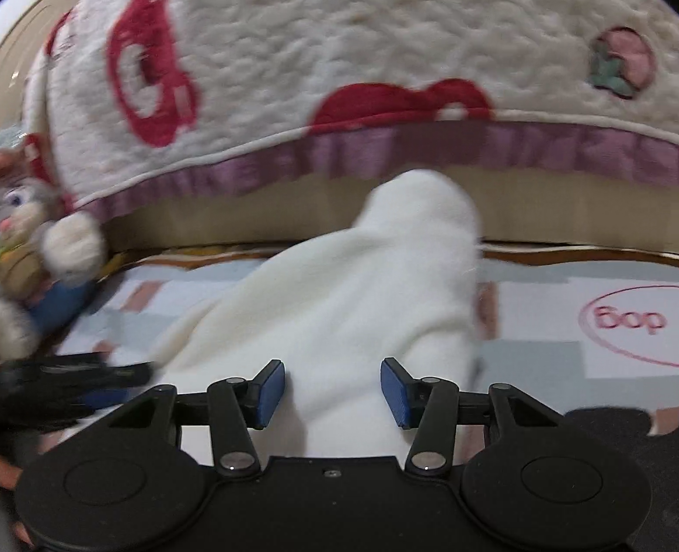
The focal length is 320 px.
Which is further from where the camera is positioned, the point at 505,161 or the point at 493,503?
the point at 505,161

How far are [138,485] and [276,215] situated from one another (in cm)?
37.7

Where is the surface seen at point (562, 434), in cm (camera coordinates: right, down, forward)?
(5.2, 3.6, 5.5)

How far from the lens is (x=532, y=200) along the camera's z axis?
0.913 ft

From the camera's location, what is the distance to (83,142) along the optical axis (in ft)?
1.240

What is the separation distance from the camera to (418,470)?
5.3cm

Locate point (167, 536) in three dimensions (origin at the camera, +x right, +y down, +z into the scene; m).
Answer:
(-0.026, 0.040, 0.032)

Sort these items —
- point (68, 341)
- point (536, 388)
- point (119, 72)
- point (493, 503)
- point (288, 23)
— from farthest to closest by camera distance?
1. point (68, 341)
2. point (119, 72)
3. point (288, 23)
4. point (536, 388)
5. point (493, 503)

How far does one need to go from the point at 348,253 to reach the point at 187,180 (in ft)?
1.060

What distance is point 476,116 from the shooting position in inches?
9.48

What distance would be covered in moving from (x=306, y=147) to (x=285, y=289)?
0.202 meters

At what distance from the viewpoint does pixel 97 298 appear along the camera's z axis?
0.484m

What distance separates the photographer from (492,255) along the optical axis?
307 millimetres

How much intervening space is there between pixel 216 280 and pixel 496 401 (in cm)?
38.4

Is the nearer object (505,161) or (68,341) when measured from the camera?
(505,161)

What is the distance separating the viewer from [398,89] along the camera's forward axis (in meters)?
0.239

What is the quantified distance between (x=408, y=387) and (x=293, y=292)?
78mm

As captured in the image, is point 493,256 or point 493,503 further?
point 493,256

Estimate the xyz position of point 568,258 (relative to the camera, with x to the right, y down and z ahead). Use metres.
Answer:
(0.234, -0.021, 0.272)

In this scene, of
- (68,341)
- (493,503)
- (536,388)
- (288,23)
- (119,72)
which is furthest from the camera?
(68,341)

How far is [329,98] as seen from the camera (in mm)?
264

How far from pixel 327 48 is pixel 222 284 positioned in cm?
29.6

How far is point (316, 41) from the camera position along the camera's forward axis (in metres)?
0.233
